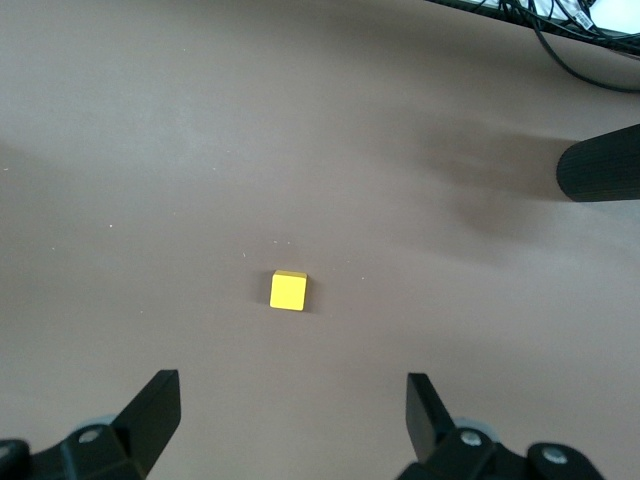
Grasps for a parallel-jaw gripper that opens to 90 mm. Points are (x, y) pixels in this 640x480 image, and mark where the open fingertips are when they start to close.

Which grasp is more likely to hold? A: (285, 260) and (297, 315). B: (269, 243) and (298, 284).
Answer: A

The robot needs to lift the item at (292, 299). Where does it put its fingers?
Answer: [[268, 285], [312, 291]]

